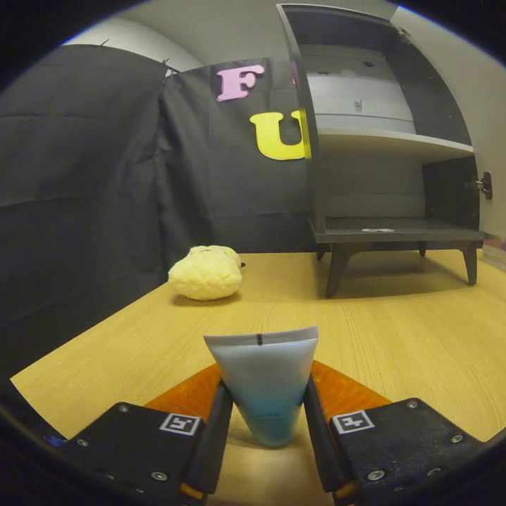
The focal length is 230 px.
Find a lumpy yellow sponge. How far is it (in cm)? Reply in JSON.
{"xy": [206, 273], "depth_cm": 36.9}
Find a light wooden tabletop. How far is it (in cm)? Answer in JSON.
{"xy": [412, 337], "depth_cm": 22.8}
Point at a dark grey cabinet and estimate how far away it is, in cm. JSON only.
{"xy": [377, 141], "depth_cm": 32.1}
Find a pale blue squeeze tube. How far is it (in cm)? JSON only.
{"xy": [265, 383], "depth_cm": 9.6}
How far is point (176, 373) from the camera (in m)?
0.195
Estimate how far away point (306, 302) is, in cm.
37.1
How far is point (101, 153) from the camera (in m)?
0.578
